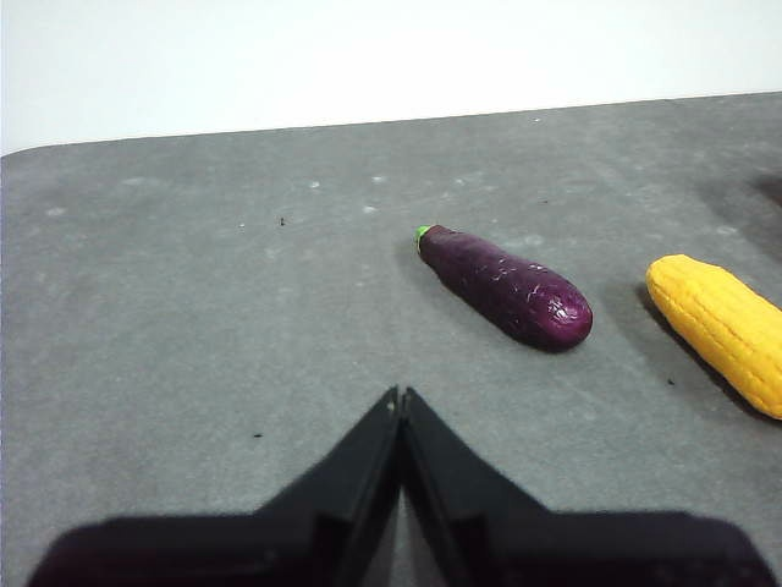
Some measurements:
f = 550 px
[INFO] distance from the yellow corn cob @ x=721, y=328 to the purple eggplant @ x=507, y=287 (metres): 0.111
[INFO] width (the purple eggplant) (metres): 0.042
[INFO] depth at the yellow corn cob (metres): 0.287
